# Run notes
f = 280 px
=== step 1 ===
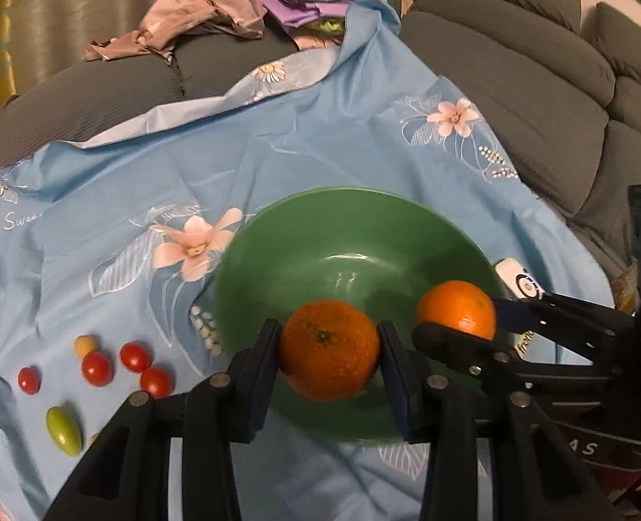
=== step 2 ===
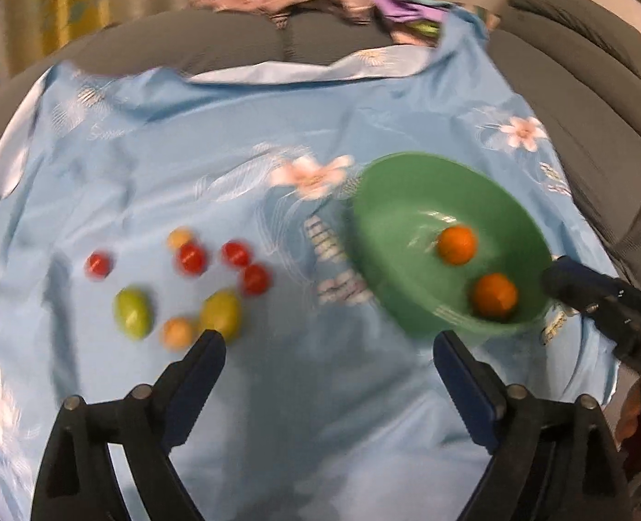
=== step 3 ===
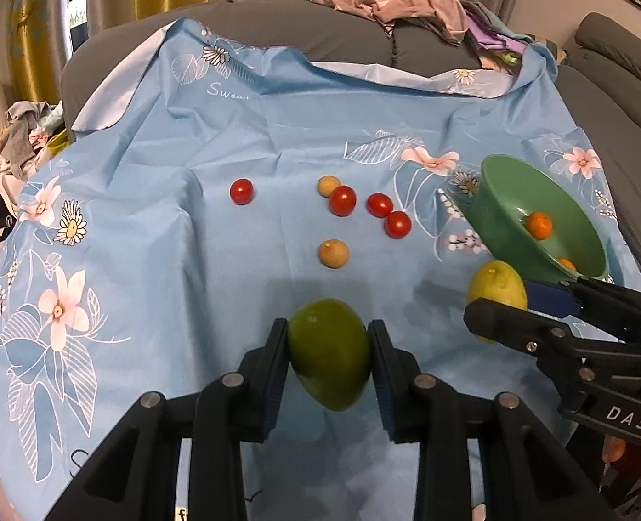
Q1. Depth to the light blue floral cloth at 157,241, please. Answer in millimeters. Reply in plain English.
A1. From where the picture was taken, the light blue floral cloth at 157,241 is about 238mm away.

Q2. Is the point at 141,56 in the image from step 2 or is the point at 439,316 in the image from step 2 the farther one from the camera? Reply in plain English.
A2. Between the point at 141,56 in the image from step 2 and the point at 439,316 in the image from step 2, the one lying at greater depth is the point at 141,56 in the image from step 2.

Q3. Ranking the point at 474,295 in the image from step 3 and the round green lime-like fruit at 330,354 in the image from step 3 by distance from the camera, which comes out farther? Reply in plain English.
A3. From the camera's viewpoint, the farther of the point at 474,295 in the image from step 3 and the round green lime-like fruit at 330,354 in the image from step 3 is the point at 474,295 in the image from step 3.

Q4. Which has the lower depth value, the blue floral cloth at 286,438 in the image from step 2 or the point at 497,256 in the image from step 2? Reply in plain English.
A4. Looking at the blue floral cloth at 286,438 in the image from step 2 and the point at 497,256 in the image from step 2, what sits nearer the lens is the blue floral cloth at 286,438 in the image from step 2.

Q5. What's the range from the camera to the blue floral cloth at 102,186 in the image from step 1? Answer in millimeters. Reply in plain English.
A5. The distance between the camera and the blue floral cloth at 102,186 in the image from step 1 comes out to 342mm.

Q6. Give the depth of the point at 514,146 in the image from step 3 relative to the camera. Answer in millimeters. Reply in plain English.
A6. The scene depth at the point at 514,146 in the image from step 3 is 526mm.

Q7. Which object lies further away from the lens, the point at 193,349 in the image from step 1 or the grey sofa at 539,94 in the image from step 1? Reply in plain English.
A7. Measured from the camera, the farther of the point at 193,349 in the image from step 1 and the grey sofa at 539,94 in the image from step 1 is the grey sofa at 539,94 in the image from step 1.

